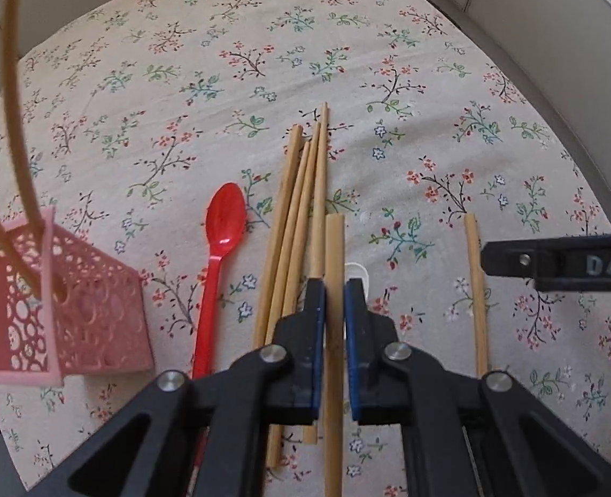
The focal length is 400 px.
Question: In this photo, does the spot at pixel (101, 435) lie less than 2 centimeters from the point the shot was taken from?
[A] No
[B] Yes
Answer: [A]

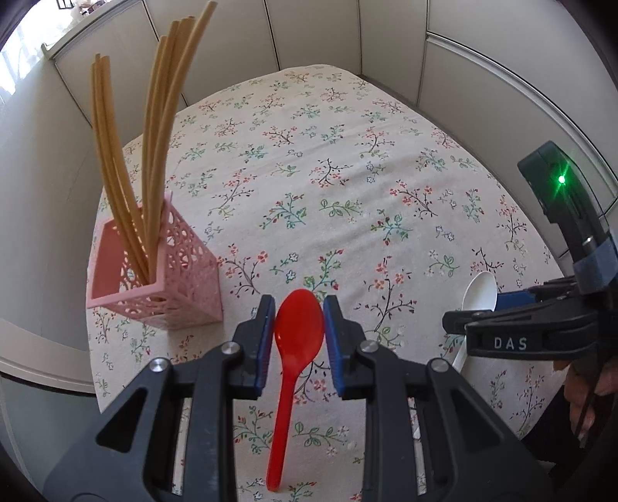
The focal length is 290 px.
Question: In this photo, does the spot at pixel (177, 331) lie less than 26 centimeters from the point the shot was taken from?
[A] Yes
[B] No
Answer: [A]

